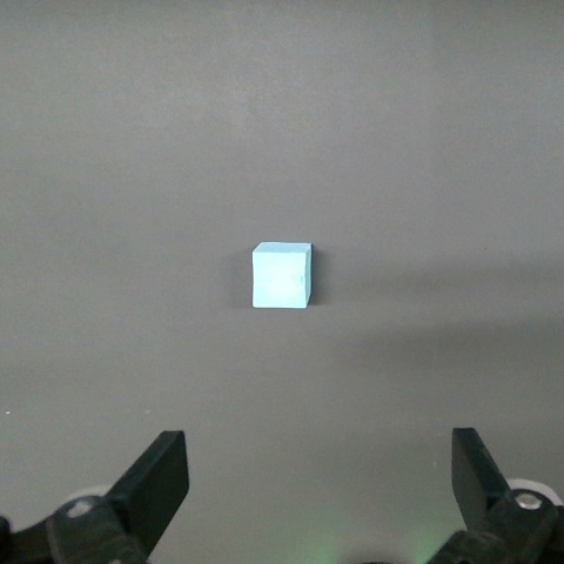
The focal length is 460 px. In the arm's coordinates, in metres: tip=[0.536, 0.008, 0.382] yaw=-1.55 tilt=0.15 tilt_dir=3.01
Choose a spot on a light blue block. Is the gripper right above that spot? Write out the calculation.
Light blue block: at (280, 263)
Where the gripper would land: (348, 262)
Error right in the image ≈ -0.071 m
Error up in the image ≈ 0.012 m
Image right, in the arm's axes = (cos(yaw), sin(yaw)) = (cos(-1.55), sin(-1.55)) = (0.021, -1.000)
Image up, in the arm's axes = (-sin(yaw), cos(yaw)) = (1.000, 0.021)
Move = error right × image right + error up × image up = -0.071 × (0.021, -1.000) + 0.012 × (1.000, 0.021) = (0.011, 0.071) m
New position = tip + move = (0.536, 0.008) + (0.011, 0.071) = (0.547, 0.079) m
Length of the move = √(0.011² + 0.071²) = 0.072 m
Lined up (within 0.02 m)? 0.072 ≥ 0.02, so no
